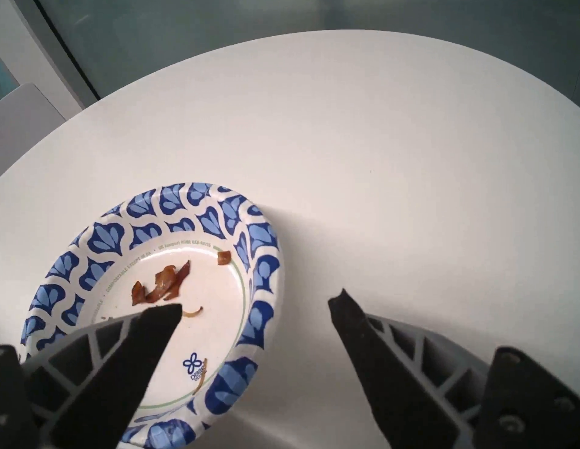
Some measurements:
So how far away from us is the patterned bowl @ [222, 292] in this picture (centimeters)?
roughly 20 cm
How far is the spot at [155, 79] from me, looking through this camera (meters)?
roughly 0.50 m
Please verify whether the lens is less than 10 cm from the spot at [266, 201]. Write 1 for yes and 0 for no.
0
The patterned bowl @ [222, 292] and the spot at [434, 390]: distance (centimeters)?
roughly 16 cm
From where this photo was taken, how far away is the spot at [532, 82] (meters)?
roughly 0.28 m
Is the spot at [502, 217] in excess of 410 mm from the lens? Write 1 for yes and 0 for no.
0
